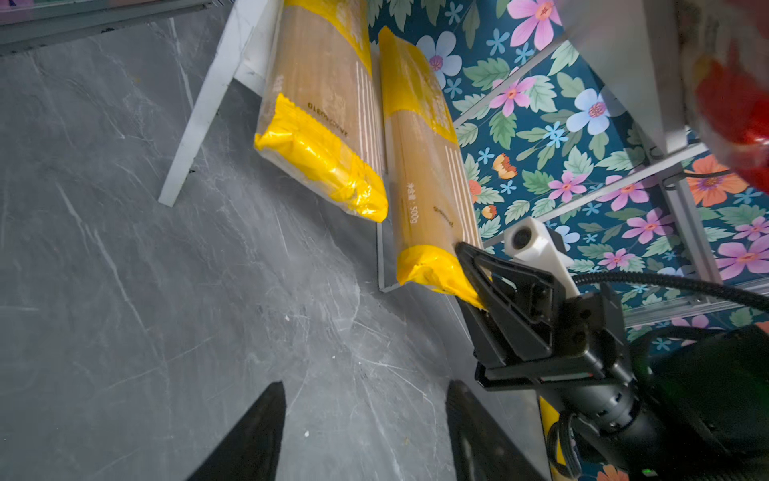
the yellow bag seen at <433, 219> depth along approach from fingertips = 10.6 centimeters.
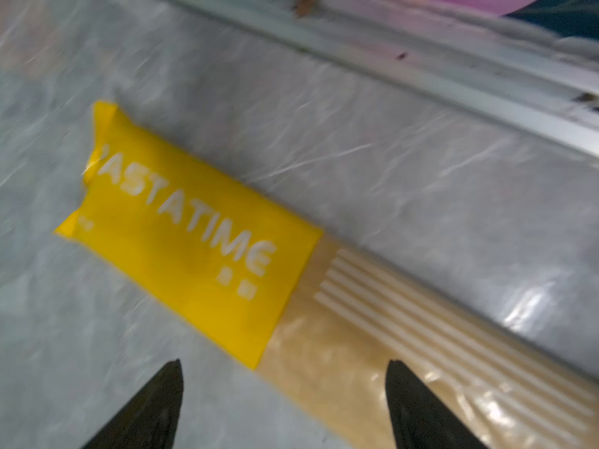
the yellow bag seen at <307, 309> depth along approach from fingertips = 3.3 centimeters.
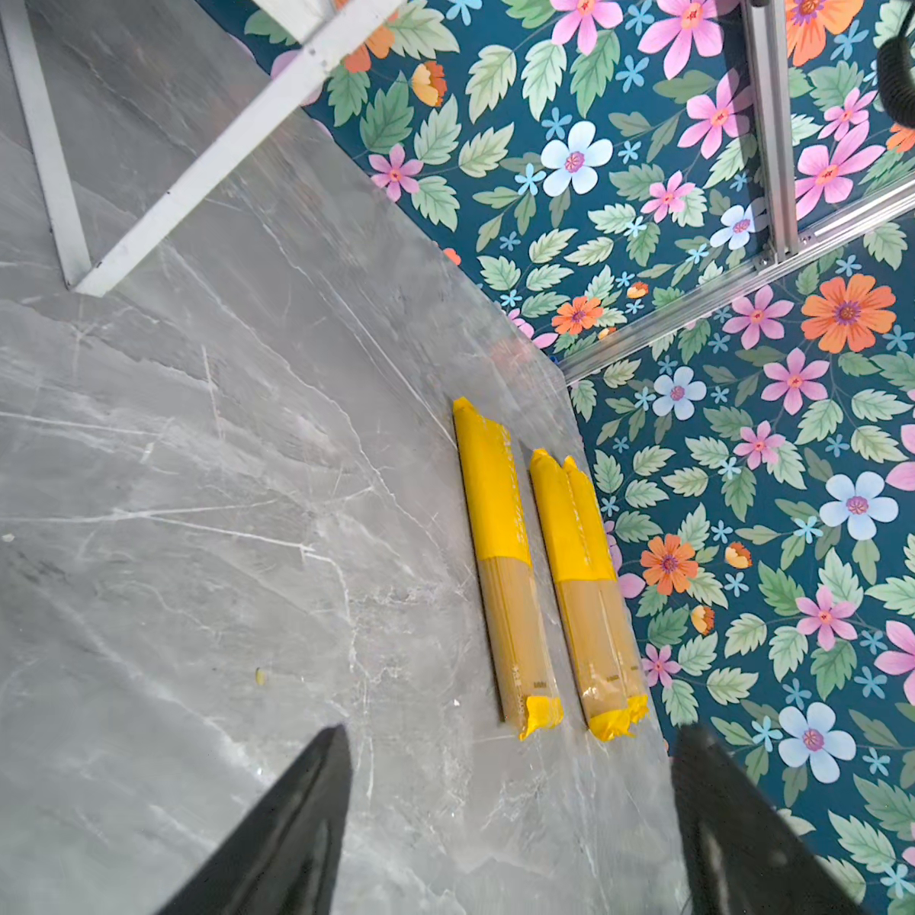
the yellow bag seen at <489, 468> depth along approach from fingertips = 35.8 centimeters.
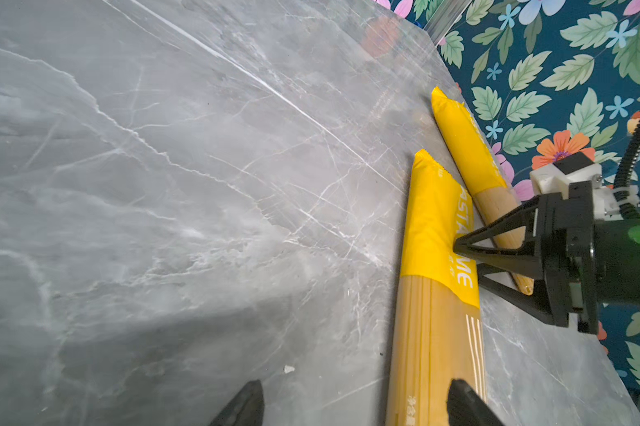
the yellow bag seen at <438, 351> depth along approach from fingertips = 7.1 centimeters.
